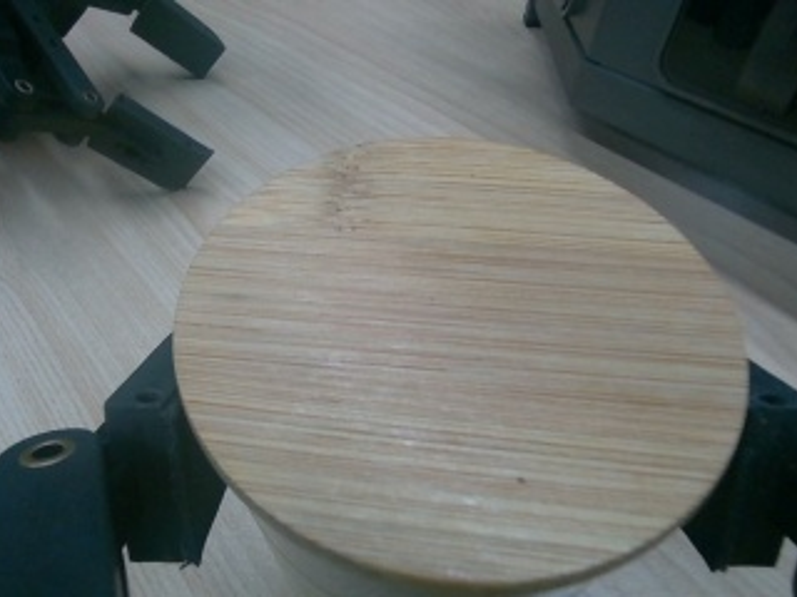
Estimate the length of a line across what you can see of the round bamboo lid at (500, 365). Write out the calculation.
True size ≈ 7.5 cm
Opposite edges: (175, 365), (745, 365)
Size in pixels = 745 − 175 = 570 px
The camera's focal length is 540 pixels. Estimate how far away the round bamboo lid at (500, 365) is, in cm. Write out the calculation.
Distance = focal length × true size ÷ size in pixels = 540 × 7.5 ÷ 570 = 7.1 cm
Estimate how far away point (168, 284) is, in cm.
19.3
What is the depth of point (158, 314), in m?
0.184
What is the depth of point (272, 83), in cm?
27.2
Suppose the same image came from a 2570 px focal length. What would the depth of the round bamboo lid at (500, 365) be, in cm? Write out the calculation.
Distance = focal length × true size ÷ size in pixels = 2570 × 7.5 ÷ 570 = 33.8 cm
